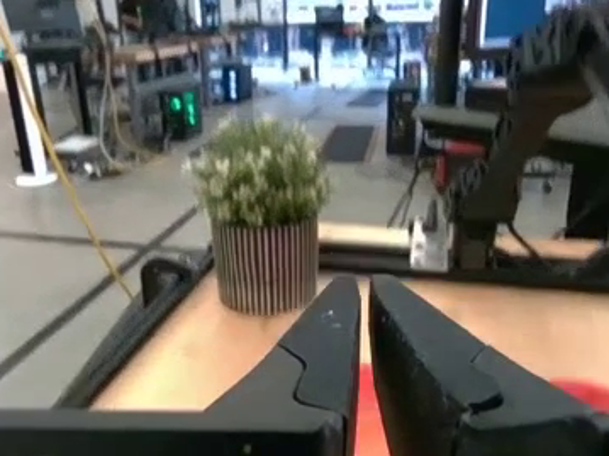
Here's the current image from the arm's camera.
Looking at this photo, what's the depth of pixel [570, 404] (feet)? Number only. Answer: 0.2
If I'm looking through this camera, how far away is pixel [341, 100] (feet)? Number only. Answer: 19.5
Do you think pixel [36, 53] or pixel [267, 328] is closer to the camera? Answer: pixel [267, 328]
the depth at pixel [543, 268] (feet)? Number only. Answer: 2.5
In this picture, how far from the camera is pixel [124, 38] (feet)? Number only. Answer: 16.5
